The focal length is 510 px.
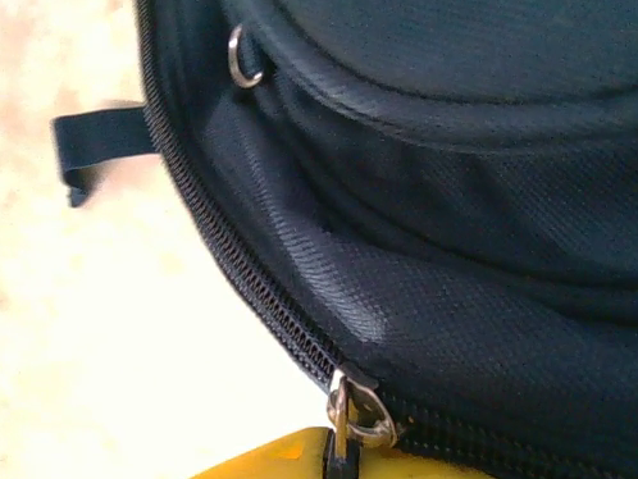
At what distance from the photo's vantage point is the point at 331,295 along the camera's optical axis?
0.321 ft

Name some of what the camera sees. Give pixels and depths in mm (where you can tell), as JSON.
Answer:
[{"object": "pale table", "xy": [32, 336], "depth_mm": 260}, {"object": "small metal ring", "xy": [246, 56]}, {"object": "zipper teeth", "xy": [215, 251]}]

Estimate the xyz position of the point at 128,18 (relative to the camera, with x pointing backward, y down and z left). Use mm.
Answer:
(-243, -103, 89)

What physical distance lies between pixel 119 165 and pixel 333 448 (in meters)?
0.197

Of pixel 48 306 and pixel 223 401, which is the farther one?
pixel 48 306

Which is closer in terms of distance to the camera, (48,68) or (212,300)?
(212,300)

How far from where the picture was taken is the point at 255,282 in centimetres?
10.8

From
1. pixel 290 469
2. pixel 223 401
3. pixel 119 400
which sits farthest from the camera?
pixel 119 400

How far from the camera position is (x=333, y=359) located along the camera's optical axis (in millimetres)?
93

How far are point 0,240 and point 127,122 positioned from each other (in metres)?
0.119

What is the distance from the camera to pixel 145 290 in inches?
8.69

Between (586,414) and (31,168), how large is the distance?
11.12 inches

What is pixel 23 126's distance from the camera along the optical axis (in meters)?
0.279

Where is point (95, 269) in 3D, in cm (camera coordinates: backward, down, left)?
(-23.9, 1.4, 10.5)

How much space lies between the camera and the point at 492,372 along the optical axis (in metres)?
0.083

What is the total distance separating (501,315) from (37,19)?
0.297 m

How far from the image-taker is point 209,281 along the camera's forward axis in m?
0.203

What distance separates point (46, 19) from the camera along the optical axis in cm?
27.6
